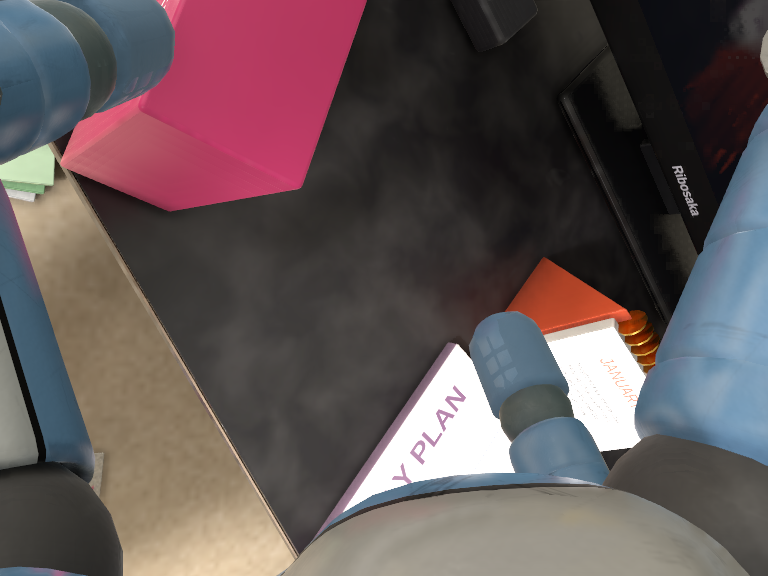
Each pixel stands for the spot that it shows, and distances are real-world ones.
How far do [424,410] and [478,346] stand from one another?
286mm

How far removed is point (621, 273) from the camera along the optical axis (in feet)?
1.952

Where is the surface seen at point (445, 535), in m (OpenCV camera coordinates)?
(0.003, 0.013, 0.034)

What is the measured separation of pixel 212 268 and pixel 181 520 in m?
0.894

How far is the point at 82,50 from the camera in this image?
0.098 meters

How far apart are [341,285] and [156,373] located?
0.766 m

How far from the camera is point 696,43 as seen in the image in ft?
1.516

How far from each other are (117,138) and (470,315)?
1.023 ft

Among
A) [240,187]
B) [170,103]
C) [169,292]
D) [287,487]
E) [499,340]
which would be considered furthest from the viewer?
[287,487]

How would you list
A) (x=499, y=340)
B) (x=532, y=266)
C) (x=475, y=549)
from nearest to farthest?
(x=475, y=549) < (x=499, y=340) < (x=532, y=266)

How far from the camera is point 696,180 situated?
54.2cm

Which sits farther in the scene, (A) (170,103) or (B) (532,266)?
(B) (532,266)

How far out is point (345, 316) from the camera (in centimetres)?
42.7

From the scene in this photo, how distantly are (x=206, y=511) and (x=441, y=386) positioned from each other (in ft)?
2.759

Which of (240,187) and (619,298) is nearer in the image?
(240,187)

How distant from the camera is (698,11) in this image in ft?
1.463

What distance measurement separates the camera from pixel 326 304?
41.9 centimetres

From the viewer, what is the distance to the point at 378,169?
0.437 m

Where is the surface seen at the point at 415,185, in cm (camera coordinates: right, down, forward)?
(2.2, -7.3, 45.5)

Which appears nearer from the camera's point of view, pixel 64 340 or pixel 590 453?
pixel 590 453

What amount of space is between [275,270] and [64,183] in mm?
749

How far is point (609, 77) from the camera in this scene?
21.77 inches

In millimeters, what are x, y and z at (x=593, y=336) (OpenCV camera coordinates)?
(144, 33, 440)
